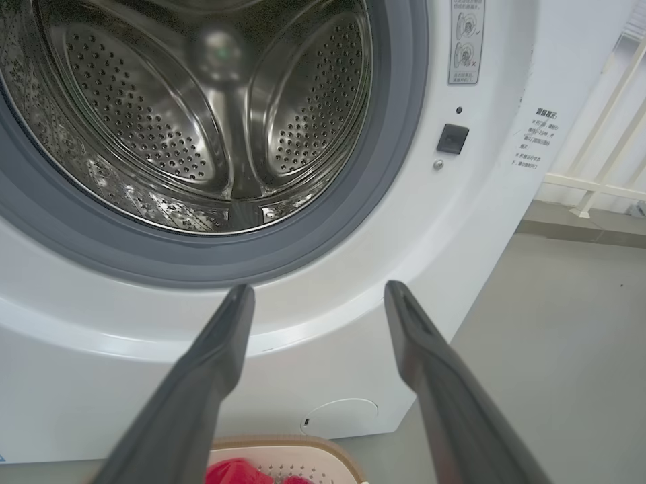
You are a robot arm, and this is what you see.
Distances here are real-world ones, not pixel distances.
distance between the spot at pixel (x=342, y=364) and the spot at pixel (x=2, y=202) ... 33.5 cm.
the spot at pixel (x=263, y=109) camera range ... 56.1 cm.
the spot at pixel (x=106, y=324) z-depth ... 30.4 cm.
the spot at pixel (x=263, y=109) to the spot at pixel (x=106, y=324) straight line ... 40.7 cm.
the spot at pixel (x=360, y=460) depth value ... 47.9 cm.
